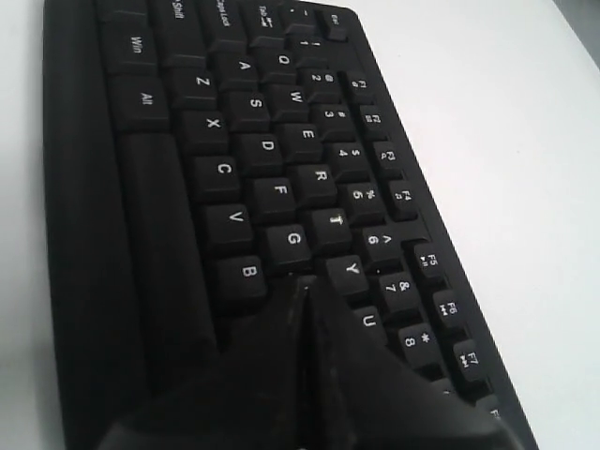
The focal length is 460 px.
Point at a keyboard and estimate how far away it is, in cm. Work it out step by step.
Location: (228, 152)
Endpoints: (47, 225), (442, 225)
Size in pixels = 442 − 47 = 395 px
Real size ≈ 14.6 cm
Distance = focal length × real size ÷ size in pixels = 460 × 14.6 ÷ 395 = 17.0 cm
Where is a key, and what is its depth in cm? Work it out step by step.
Location: (138, 100)
Endpoints: (112, 104), (166, 103)
Size in pixels = √((166 − 112)² + (104 − 103)²) = 54 px
Real size ≈ 1.8 cm
Distance = focal length × real size ÷ size in pixels = 460 × 1.8 ÷ 54 = 15.3 cm
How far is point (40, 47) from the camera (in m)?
0.172
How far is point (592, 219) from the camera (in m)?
0.288
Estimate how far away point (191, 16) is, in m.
0.186
